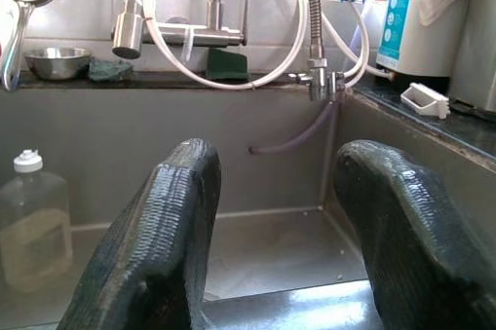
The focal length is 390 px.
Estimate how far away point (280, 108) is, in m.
0.605
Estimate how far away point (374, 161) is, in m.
0.082
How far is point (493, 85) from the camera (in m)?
0.468
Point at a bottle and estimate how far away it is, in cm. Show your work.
Location: (32, 217)
Edge pixels: (25, 150), (35, 289)
Apparent size = √((35 − 25)² + (289 − 150)²) = 139 px
Physical size ≈ 17.1 cm
Depth = focal length × physical size / apparent size = 390 × 17.1 / 139 = 48.0 cm
